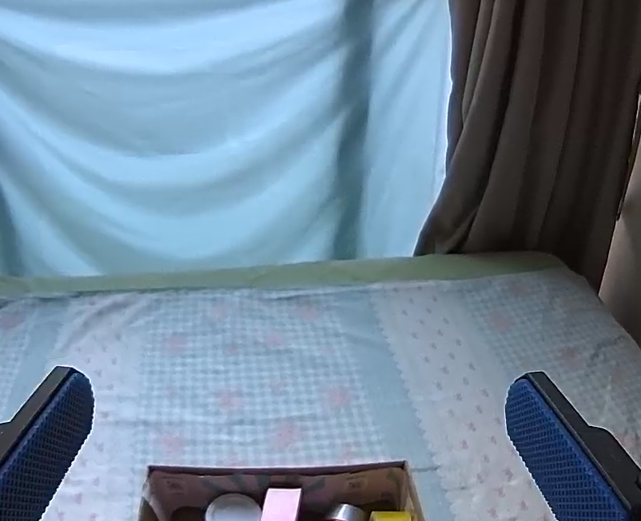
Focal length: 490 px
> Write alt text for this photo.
A gripper with blue textured pads hovers near a small box of items on a patterned bedspread.
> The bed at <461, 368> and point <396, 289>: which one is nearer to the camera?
The bed at <461, 368> is the nearer one.
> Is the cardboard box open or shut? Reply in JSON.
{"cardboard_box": "open"}
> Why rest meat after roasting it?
Resting lets the juices settle, so less liquid runs out when the meat is cut.
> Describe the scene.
A surface like a bed is covered with a pale patchwork-style sheet in blue checks and small pinkish prints. Behind it hang a light blue cloth and a dark brown curtain. Two blue-padded gripper fingers reach in from the sides, and a cardboard box holding a few items sits at the bottom edge.
